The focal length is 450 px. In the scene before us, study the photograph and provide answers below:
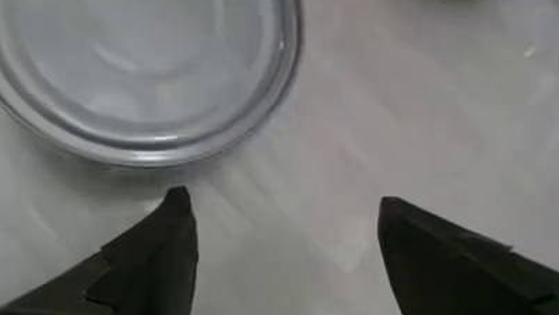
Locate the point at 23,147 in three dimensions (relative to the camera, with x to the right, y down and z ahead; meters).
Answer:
(-0.077, -0.003, 0.131)

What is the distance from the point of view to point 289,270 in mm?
149

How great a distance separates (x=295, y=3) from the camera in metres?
0.134

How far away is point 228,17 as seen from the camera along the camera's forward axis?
128 mm

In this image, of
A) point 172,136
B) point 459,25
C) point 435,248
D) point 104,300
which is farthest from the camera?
point 459,25

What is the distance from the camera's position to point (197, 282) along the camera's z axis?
139 millimetres

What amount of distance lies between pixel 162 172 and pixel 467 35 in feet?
0.465

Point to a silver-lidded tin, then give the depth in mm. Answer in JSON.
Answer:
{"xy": [130, 21], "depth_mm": 120}

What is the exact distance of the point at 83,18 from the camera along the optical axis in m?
0.116

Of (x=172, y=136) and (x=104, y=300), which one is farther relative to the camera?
(x=172, y=136)

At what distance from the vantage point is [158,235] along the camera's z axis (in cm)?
8.3

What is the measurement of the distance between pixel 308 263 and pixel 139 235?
0.262 feet

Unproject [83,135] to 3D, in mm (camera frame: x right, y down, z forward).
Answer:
(-49, -6, 109)

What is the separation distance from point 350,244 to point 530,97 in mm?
109

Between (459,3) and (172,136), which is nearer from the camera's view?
(172,136)

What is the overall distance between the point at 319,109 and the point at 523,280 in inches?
4.18

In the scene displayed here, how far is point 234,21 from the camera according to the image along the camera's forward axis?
128 mm

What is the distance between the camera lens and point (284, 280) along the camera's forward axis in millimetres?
148
